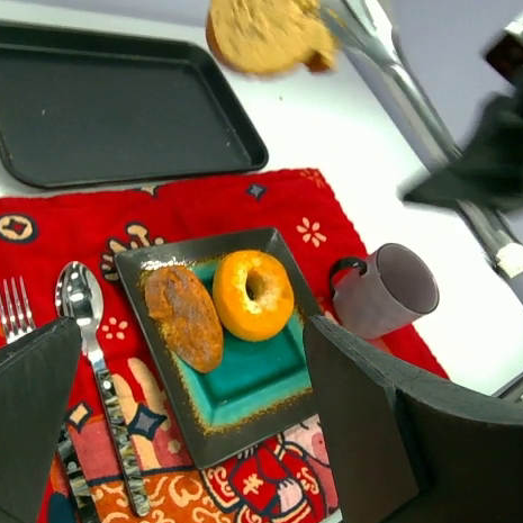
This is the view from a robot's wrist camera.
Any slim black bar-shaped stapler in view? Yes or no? no
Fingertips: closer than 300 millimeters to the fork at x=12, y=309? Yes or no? yes
